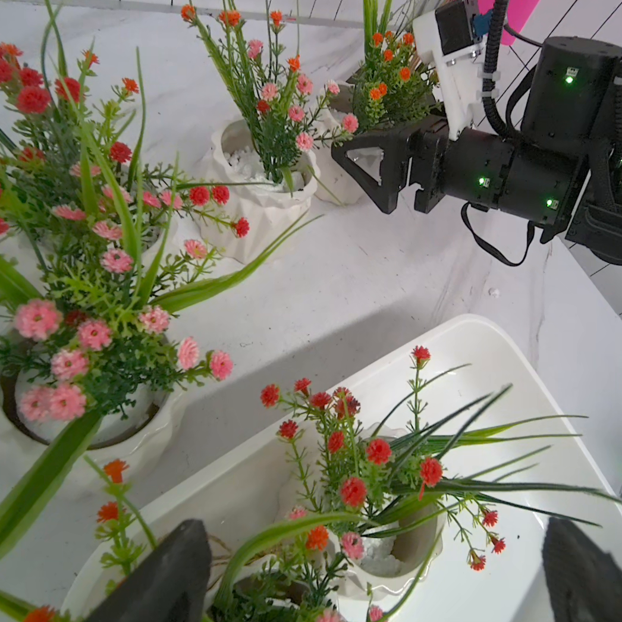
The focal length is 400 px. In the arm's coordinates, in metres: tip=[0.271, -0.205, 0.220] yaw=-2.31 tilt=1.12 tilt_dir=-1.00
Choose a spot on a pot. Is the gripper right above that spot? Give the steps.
Pot: pixel (271, 208)
Spot straight below the gripper: (259, 559)
Error right in the image ≈ -0.012 m (measured parallel to the ground, though from here the point appears right of the landing spot)
Error up in the image ≈ 0.216 m
Image right, in the arm's axes = (cos(yaw), sin(yaw)) = (cos(-2.31), sin(-2.31)) = (-0.674, -0.739)
Image up, in the arm's axes = (-sin(yaw), cos(yaw)) = (0.739, -0.674)
Move = error right × image right + error up × image up = -0.012 × (-0.674, -0.739) + 0.216 × (0.739, -0.674) = (0.168, -0.137) m
New position = tip + move = (0.271, -0.205) + (0.168, -0.137) = (0.439, -0.342) m
Distance to move = √(0.168² + (-0.137)²) = 0.217 m
Lined up (within 0.02 m)? 0.217 ≥ 0.02, so no
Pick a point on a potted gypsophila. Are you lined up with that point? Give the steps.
Potted gypsophila: pixel (259, 156)
Spot straight below the gripper: (259, 559)
Error right in the image ≈ -0.030 m
Error up in the image ≈ 0.243 m
Image right, in the arm's axes = (cos(yaw), sin(yaw)) = (cos(-2.31), sin(-2.31)) = (-0.674, -0.739)
Image up, in the arm's axes = (-sin(yaw), cos(yaw)) = (0.739, -0.674)
Move = error right × image right + error up × image up = -0.030 × (-0.674, -0.739) + 0.243 × (0.739, -0.674) = (0.200, -0.142) m
New position = tip + move = (0.271, -0.205) + (0.200, -0.142) = (0.471, -0.347) m
Distance to move = √(0.200² + (-0.142)²) = 0.245 m
Lined up (within 0.02 m)? 0.245 ≥ 0.02, so no
